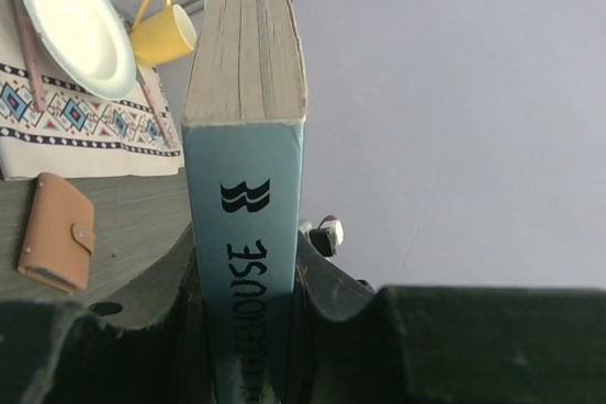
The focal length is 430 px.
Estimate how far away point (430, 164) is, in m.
0.72
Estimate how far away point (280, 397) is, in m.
0.11
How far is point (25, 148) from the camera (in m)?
0.43
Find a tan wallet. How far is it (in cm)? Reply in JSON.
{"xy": [59, 239], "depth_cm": 41.8}
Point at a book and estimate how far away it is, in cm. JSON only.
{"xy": [245, 113], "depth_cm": 6.7}
